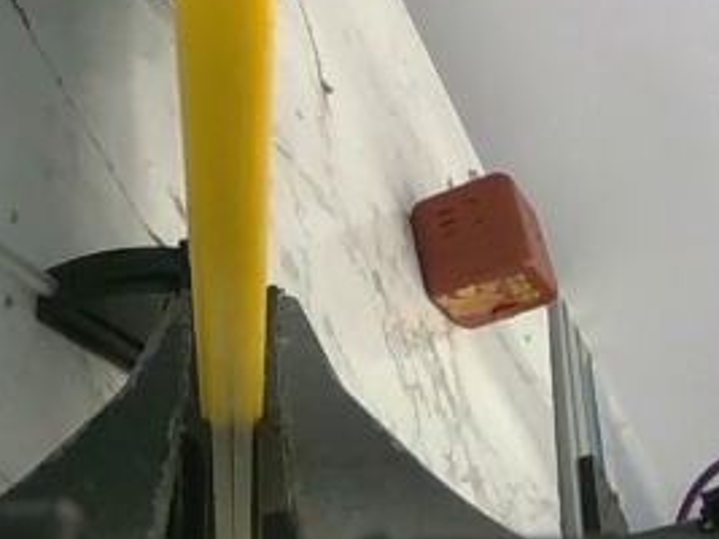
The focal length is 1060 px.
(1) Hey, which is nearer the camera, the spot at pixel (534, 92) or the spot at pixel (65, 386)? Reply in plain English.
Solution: the spot at pixel (65, 386)
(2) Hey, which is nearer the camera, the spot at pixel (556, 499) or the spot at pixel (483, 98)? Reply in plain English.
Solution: the spot at pixel (556, 499)
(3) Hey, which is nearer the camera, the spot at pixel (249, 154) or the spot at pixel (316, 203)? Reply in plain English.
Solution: the spot at pixel (249, 154)
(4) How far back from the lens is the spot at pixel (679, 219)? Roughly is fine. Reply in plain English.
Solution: Looks like 90 cm.
